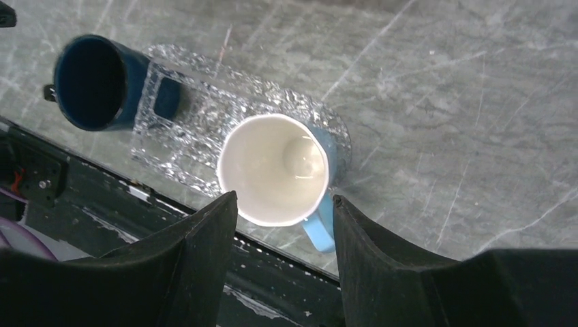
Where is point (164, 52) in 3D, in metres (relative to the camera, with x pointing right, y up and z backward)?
(-0.156, 0.131, -0.353)

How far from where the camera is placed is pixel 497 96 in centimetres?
27.3

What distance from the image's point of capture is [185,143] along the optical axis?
0.355 m

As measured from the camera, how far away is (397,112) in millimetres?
295

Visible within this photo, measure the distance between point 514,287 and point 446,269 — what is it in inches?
0.45

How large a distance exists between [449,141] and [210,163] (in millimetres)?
258

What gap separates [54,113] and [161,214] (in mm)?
212

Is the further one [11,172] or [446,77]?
[11,172]

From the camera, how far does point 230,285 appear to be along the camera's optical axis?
1.175ft

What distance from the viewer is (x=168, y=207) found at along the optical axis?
37.0 centimetres

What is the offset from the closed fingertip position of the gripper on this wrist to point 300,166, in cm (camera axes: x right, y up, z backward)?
(1.2, 1.4, -16.8)

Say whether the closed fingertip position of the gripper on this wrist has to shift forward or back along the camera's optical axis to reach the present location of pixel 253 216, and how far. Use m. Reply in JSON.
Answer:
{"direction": "forward", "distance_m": 0.070}

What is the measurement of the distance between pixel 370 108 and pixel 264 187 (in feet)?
0.449

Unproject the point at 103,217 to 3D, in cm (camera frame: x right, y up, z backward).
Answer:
(-25.7, -7.5, -39.4)

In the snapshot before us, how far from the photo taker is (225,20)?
330 millimetres

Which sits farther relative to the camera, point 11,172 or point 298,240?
point 11,172

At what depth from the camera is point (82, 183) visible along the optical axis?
1.311 feet

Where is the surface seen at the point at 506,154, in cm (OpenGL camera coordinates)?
(19.9, 0.7, -27.5)

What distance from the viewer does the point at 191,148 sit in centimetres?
35.4

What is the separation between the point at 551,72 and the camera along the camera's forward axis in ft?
0.856

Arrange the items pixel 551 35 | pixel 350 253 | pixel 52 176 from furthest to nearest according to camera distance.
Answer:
pixel 52 176 → pixel 551 35 → pixel 350 253

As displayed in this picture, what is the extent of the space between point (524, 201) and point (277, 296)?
0.274 m

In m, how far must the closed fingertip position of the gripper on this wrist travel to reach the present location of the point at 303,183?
0.151

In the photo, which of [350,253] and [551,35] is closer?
[350,253]

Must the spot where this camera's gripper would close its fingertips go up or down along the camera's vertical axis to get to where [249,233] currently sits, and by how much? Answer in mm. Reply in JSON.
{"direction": "down", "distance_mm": 65}

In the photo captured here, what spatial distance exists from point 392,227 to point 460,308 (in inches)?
11.12

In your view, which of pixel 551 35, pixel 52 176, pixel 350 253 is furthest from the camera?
pixel 52 176
